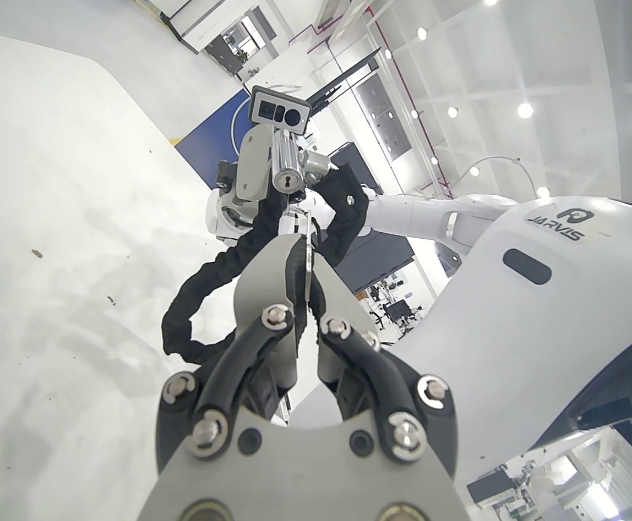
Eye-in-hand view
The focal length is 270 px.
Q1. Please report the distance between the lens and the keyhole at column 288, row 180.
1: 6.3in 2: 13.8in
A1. 1

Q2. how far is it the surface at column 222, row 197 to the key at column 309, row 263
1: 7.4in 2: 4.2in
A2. 1

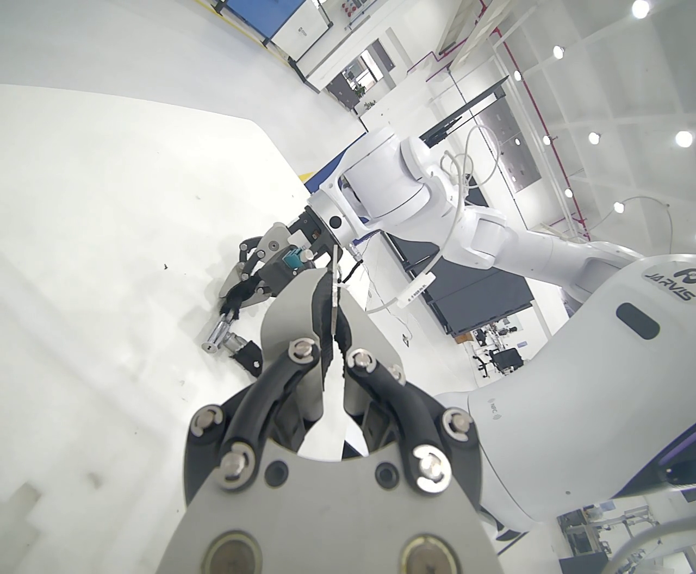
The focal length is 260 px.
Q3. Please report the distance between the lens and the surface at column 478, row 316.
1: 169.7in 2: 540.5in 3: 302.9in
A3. 1

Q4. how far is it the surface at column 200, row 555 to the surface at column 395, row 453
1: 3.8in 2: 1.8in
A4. 2

